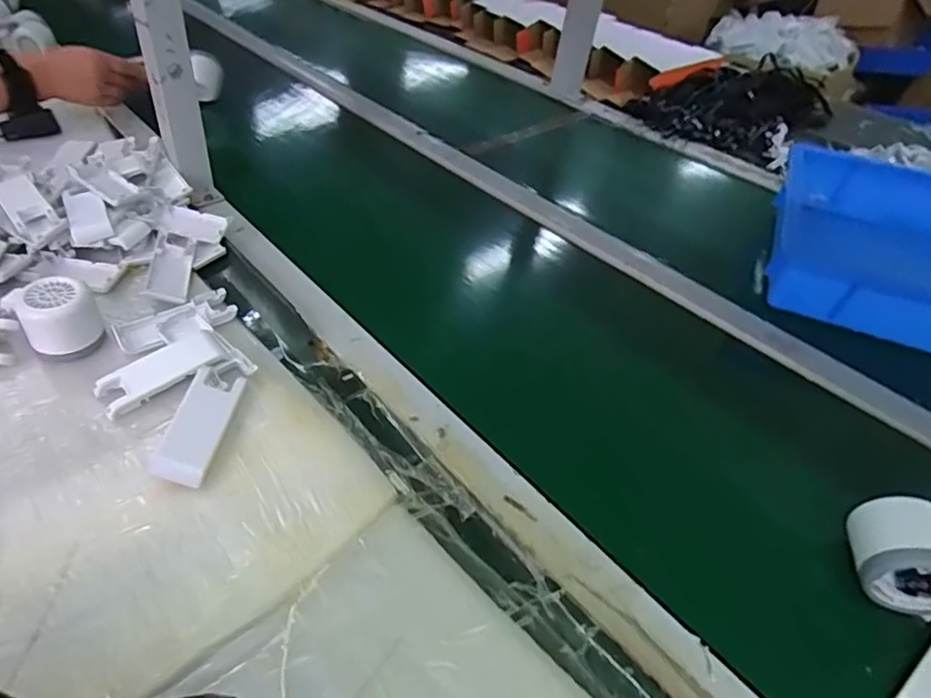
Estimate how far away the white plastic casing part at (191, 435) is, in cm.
44.4
